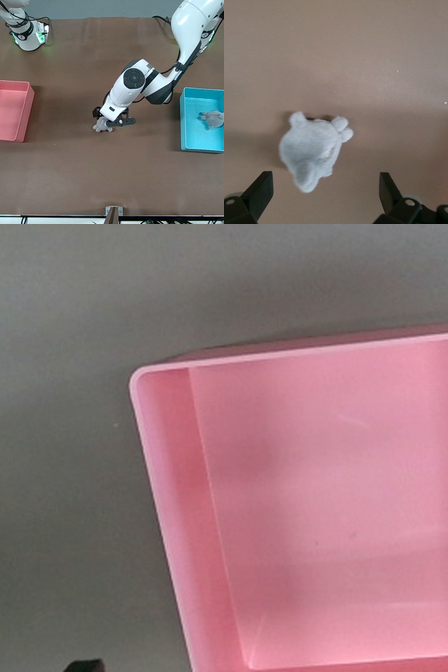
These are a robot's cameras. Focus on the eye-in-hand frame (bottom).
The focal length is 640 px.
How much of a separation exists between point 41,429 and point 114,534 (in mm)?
108

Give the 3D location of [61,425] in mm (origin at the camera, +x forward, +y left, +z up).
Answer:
(555, 131, 19)

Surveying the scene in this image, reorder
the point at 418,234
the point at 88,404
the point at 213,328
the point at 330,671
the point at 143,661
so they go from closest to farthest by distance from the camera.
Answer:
the point at 418,234
the point at 213,328
the point at 88,404
the point at 330,671
the point at 143,661

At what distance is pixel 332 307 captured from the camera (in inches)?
18.76

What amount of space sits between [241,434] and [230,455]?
2.2 centimetres

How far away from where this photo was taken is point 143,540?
1.895ft

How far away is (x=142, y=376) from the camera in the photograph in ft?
1.414

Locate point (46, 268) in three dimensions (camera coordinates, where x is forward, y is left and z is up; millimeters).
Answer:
(513, 133, 137)

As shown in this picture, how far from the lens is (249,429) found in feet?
1.723

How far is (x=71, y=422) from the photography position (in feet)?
1.814

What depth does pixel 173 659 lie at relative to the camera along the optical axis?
0.614 metres

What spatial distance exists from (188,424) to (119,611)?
20.3 centimetres

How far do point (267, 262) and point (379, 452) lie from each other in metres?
0.173

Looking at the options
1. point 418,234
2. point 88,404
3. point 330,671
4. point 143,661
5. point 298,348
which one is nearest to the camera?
point 298,348

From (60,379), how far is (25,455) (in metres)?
0.076

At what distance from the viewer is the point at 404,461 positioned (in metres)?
0.507

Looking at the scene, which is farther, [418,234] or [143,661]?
[143,661]

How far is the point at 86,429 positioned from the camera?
552mm

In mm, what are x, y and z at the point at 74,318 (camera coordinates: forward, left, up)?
(522, 114, 101)

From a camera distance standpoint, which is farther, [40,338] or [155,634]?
[155,634]

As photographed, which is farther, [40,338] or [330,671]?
[330,671]

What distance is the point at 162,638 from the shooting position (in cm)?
60.9

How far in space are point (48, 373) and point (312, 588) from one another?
0.286 metres
